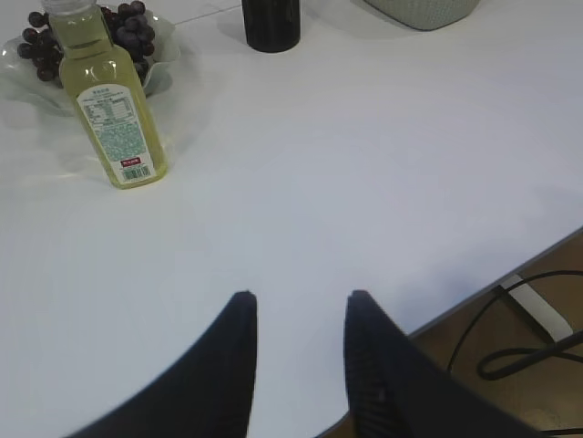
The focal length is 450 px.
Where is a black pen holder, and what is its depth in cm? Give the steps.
Location: (271, 22)
Endpoints: (244, 26), (300, 26)
Size in pixels = 300 − 244 = 56 px
Actual size ≈ 7.8 cm
Depth = focal length × actual size / size in pixels = 450 × 7.8 / 56 = 62.7 cm
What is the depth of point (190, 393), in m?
0.073
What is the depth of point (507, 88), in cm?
57.0
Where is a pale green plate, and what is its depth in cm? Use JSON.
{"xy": [168, 57], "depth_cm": 56.1}
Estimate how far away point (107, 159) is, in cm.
44.1
